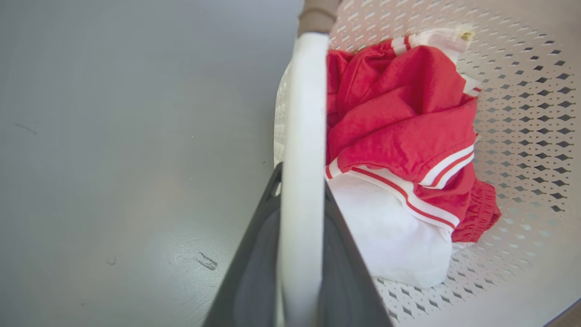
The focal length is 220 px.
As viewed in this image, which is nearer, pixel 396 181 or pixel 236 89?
pixel 396 181

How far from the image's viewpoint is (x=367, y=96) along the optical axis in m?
0.172

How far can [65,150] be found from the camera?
0.245 m

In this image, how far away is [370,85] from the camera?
6.85 inches

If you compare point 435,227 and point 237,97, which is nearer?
point 435,227

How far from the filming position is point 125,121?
0.862 feet

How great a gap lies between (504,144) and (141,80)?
0.414 metres

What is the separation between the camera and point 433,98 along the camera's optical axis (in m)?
0.152

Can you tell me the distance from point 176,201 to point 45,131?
0.581 ft

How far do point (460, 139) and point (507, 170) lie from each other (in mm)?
120

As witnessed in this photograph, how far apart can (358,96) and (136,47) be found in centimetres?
27.4

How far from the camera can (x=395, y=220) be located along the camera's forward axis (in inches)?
6.74

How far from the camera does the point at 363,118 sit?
0.161 meters

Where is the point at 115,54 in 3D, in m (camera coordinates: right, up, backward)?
(-0.212, 0.123, -0.258)

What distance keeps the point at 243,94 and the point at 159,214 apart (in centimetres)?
16.1

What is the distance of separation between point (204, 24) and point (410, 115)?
0.268m

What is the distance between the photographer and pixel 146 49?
26.7 centimetres

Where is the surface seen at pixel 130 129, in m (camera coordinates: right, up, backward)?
(-0.193, 0.032, -0.264)

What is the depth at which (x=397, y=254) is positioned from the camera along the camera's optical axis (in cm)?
17.6

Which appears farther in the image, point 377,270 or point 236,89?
point 236,89

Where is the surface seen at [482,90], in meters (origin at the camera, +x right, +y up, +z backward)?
(0.203, 0.068, -0.222)
